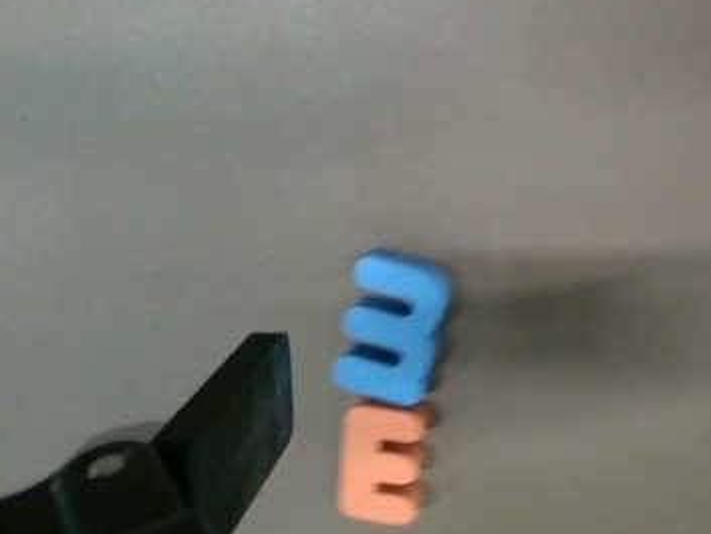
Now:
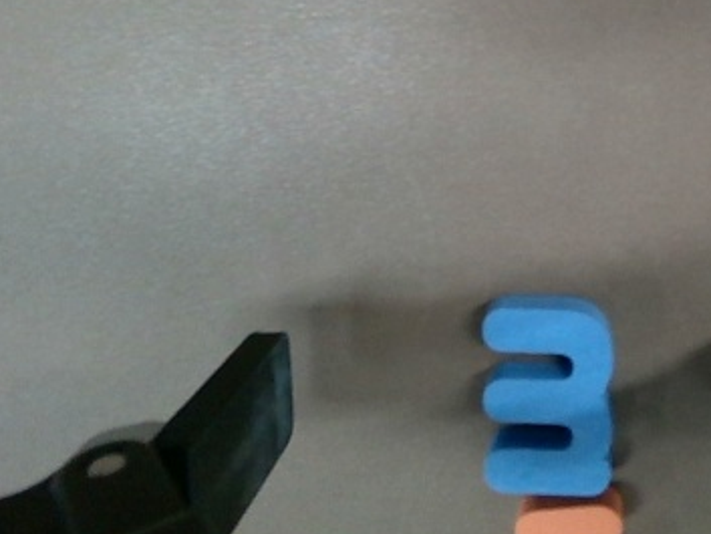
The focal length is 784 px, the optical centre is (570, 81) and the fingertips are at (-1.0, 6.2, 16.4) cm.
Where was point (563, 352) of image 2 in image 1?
[407, 299]
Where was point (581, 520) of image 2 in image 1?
[393, 421]
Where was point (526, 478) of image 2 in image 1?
[362, 383]
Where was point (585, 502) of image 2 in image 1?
[399, 409]
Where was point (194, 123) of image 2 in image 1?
[189, 69]
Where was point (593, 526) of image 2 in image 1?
[401, 427]
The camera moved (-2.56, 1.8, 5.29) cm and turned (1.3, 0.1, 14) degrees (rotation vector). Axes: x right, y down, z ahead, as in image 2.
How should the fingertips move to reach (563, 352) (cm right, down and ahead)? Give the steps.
Same point in image 1: (407, 299)
Lens distortion: small
With the camera's turn undone = (407, 299) rotated by (-1.3, -0.1, -14) degrees = (465, 352)
Shift in x = 465 - 563 = -98 px
Pixels from centre = 465 - 570 = -105 px
Depth = (focal length * move right - pixels from centre * move ahead) / shift = (784 * (-2.56) - (-105) * 5.29) / (-98) = (-2007.04 - (-555.45)) / (-98) = -1451.59 / (-98) = 14.8 cm
Right of the camera = (x - centre x) * depth / focal length = (563 - 570) * 14.8 / 784 = -0.1 cm
Down from the camera = (y - centre y) * depth / focal length = (352 - 81) * 14.8 / 784 = 5.1 cm
From the fingertips = (right, down, depth) - fingertips = (-0.1, 5.1, 14.8) - (-1.0, 6.2, 16.4) = (0.9, -1.1, -1.6) cm
Between the fingers? maybe
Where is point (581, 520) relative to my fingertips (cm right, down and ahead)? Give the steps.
Same point in image 1: (393, 421)
Lens distortion: small
With the camera's turn undone = (393, 421) rotated by (-1.3, -0.1, -14) degrees = (480, 476)
Shift in x = 480 - 581 = -101 px
Pixels from centre = 480 - 570 = -90 px
Depth = (focal length * move right - pixels from centre * move ahead) / shift = (784 * (-2.56) - (-90) * 5.29) / (-101) = (-2007.04 - (-476.1)) / (-101) = -1530.94 / (-101) = 15.2 cm
Right of the camera = (x - centre x) * depth / focal length = (581 - 570) * 15.2 / 784 = 0.2 cm
Down from the camera = (y - centre y) * depth / focal length = (520 - 81) * 15.2 / 784 = 8.5 cm
From the fingertips = (right, down, depth) - fingertips = (0.2, 8.5, 15.2) - (-1.0, 6.2, 16.4) = (1.2, 2.3, -1.2) cm
Between the fingers? no
